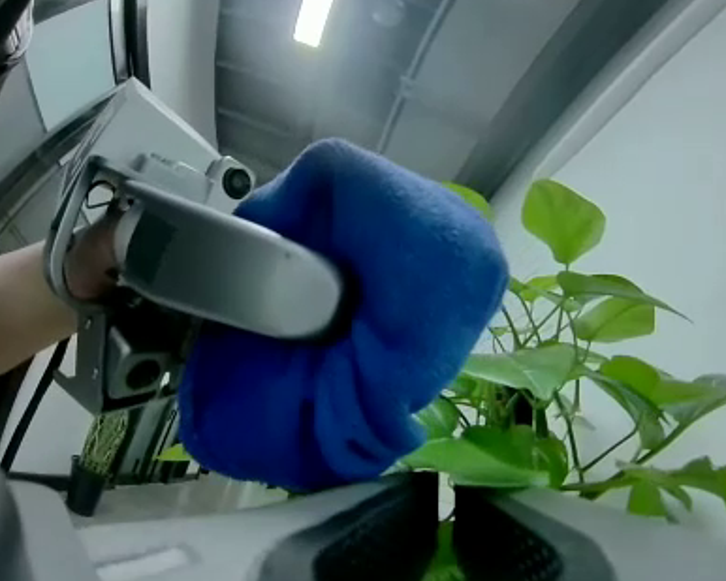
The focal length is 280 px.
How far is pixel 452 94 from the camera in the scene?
1.469m

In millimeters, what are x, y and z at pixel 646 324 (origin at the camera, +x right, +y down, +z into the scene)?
(343, 31, 235)

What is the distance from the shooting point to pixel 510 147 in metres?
1.788

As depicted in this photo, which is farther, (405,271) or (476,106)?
(476,106)

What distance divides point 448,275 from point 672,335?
64.1cm

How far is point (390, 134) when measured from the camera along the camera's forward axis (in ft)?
5.964

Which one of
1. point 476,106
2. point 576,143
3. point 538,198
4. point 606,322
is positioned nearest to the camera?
point 538,198

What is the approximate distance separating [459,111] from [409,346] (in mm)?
1890

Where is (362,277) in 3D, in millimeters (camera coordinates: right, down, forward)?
(0, -4, 90)

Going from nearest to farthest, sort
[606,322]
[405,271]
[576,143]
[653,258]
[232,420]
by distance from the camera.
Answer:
[405,271] < [232,420] < [606,322] < [653,258] < [576,143]

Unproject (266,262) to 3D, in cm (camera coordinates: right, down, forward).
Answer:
(-3.0, -0.9, 9.0)

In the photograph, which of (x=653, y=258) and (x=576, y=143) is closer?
(x=653, y=258)

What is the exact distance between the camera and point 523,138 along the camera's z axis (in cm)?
169.2

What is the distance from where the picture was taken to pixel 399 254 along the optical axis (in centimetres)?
8.1

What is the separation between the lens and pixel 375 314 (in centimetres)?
8.6

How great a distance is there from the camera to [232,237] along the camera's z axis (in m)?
0.090

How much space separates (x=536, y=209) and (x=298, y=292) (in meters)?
0.279

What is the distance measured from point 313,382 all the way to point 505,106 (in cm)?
191.8

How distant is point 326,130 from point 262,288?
257.5 cm

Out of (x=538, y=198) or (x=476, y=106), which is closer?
(x=538, y=198)

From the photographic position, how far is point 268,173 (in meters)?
2.904

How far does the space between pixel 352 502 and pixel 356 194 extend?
0.276ft

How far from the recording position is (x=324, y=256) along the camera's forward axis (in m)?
0.095
